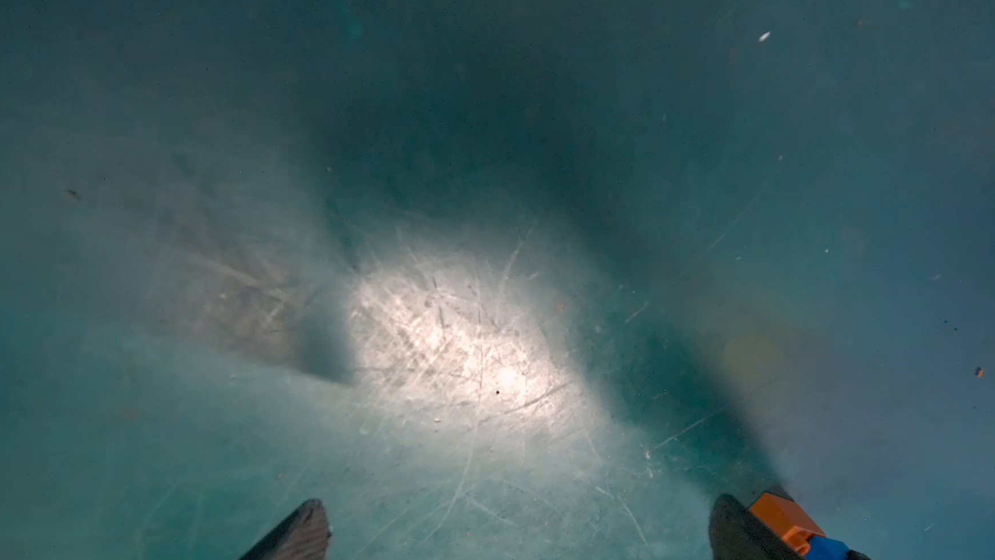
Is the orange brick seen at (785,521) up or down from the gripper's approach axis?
down
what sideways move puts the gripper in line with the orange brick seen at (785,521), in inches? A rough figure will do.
right: 5 in
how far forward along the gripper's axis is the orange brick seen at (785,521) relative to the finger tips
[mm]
approximately 54 mm
